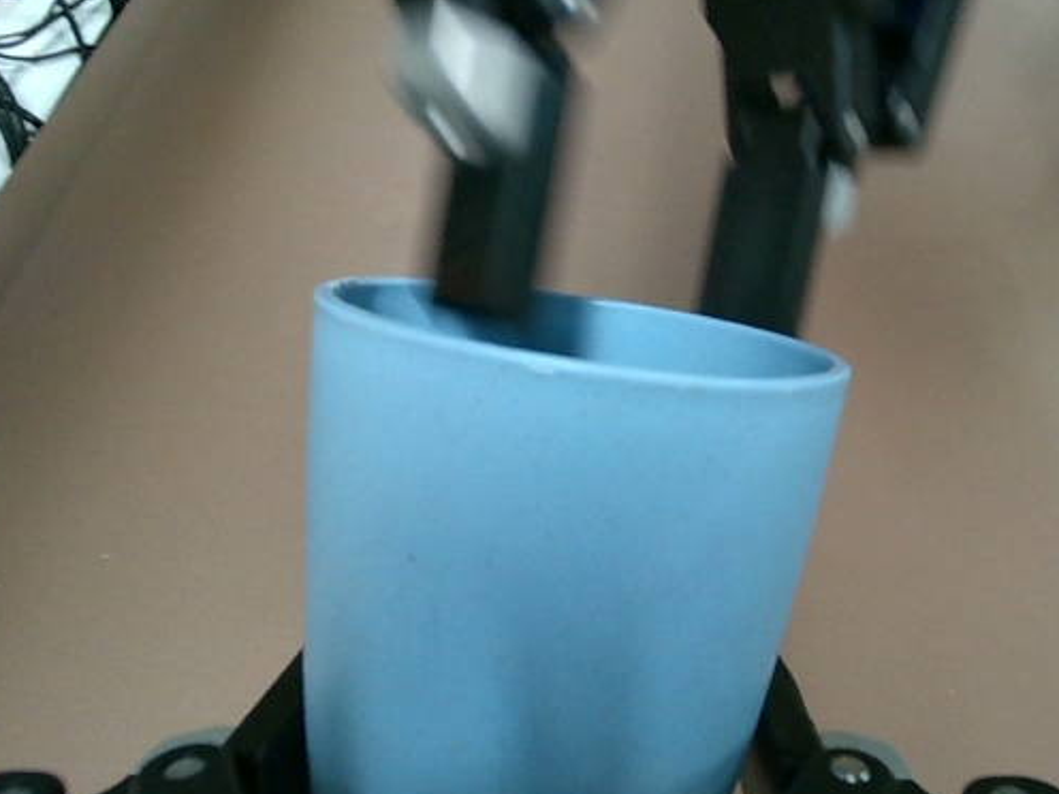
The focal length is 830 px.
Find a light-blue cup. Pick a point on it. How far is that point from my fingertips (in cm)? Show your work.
Where the fingertips would meet: pixel (541, 670), depth ≈ 16.4 cm
Light-blue cup: pixel (560, 502), depth ≈ 10.1 cm
Forward = object depth − fingertip depth = 10.1 − 16.4 = -6.3 cm
Right of the fingertips ≈ 0.6 cm
Down from the fingertips ≈ -4.4 cm
Straight-line distance = √(forward² + right² + down²) = √((-6.3)² + 0.6² + (-4.4)²) = 7.7 cm
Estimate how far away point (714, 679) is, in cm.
11.5
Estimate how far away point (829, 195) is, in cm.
20.1
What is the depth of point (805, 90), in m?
0.196
